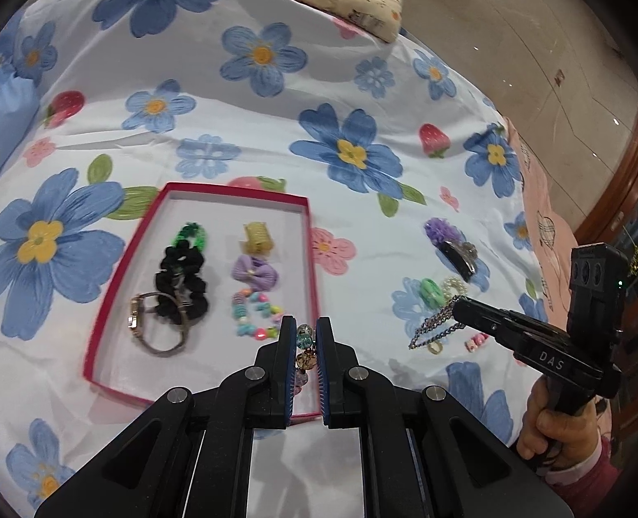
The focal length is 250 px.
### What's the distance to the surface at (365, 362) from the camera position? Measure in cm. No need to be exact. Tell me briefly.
Seen from the camera, the surface at (365, 362) lies at a depth of 25 centimeters.

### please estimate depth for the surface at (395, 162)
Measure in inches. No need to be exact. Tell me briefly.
The range from the camera to the surface at (395, 162) is 23 inches.

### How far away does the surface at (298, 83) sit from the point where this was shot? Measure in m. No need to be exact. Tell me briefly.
The surface at (298, 83) has a depth from the camera of 0.44 meters.

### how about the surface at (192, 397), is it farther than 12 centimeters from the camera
Nope

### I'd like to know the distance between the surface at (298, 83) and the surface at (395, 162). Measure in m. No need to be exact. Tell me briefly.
Measured point to point, the surface at (298, 83) and the surface at (395, 162) are 0.30 meters apart.

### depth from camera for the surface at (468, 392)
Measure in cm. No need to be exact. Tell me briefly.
The estimated depth of the surface at (468, 392) from the camera is 24 centimeters.

